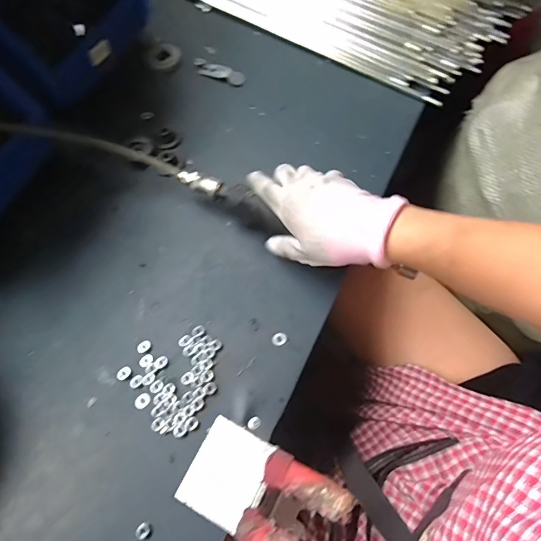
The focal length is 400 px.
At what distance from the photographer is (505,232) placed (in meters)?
0.32

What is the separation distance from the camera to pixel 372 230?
32.8cm

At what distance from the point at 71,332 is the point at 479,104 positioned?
22.34 inches

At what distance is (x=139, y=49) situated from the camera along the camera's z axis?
0.56 metres

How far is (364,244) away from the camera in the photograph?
33.2 cm

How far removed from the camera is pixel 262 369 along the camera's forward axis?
390 mm

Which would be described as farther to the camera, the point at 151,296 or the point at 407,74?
the point at 407,74

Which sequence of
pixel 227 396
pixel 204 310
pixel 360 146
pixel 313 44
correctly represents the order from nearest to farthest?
pixel 227 396, pixel 204 310, pixel 360 146, pixel 313 44

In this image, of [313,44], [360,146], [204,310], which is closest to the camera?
[204,310]

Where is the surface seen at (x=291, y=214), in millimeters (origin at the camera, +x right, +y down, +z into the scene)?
(20, -52, 377)

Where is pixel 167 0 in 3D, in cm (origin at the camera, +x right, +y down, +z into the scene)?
(-15.3, -40.3, 60.8)

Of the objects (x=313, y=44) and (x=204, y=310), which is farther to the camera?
(x=313, y=44)

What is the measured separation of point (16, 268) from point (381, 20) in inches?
21.75

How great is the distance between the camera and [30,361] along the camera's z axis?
0.40 meters

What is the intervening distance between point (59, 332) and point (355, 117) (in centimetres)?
42.9

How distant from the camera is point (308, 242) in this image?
366 millimetres

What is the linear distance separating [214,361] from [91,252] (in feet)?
0.62

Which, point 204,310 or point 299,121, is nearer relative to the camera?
point 204,310

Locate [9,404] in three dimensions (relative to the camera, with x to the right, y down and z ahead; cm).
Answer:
(-25.1, 12.9, 38.3)

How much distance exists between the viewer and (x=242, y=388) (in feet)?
1.25

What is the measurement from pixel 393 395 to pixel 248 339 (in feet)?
0.66

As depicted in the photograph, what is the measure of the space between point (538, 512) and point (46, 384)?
15.78 inches

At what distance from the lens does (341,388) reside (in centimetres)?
81.1
